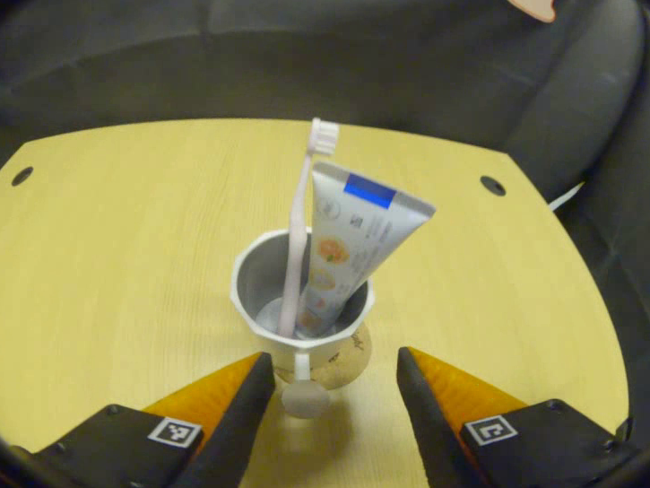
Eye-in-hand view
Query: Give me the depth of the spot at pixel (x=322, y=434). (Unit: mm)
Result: 202 mm from the camera.
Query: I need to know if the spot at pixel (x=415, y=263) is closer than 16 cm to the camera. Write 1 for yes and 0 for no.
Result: 0
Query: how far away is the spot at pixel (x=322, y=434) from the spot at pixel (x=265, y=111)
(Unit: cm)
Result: Close to 57.7 cm.
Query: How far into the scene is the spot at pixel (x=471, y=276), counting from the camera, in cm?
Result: Maybe 32.3 cm.
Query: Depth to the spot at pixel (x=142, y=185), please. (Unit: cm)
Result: Roughly 35.0 cm from the viewpoint.
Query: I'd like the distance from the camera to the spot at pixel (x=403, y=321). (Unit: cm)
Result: 28.1 cm or so.
